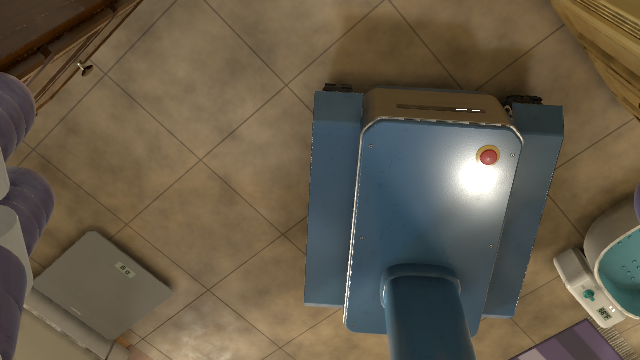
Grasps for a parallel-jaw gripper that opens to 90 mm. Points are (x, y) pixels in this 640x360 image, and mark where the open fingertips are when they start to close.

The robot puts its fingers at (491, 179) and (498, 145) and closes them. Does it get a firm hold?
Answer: No

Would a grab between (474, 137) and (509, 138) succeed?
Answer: No

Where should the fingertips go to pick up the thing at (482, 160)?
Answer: [[470, 159], [506, 152]]

